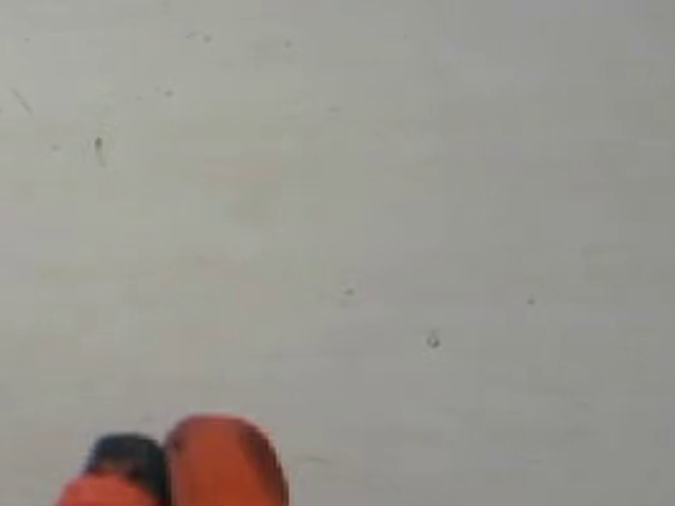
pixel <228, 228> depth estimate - 462 mm
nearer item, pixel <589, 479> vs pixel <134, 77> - pixel <589, 479>
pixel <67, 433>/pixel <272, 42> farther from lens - pixel <272, 42>
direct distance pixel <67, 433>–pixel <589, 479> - 150 mm
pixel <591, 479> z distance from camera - 367 mm
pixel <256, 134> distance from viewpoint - 515 mm
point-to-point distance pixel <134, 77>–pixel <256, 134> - 76 mm
